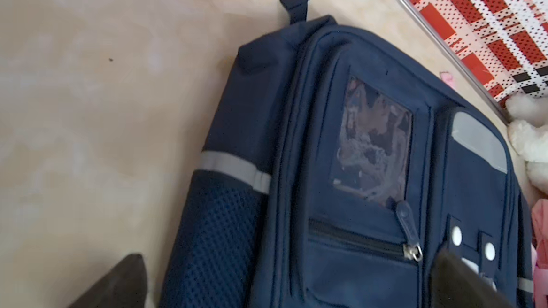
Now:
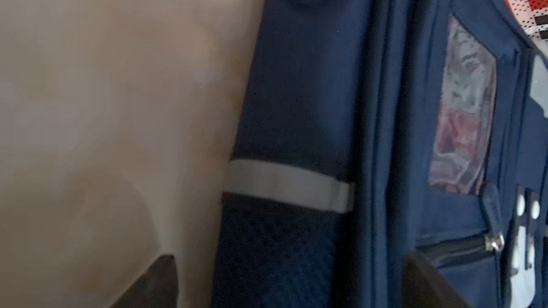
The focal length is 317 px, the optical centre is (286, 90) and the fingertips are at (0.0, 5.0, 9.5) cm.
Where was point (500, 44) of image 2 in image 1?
[408, 99]
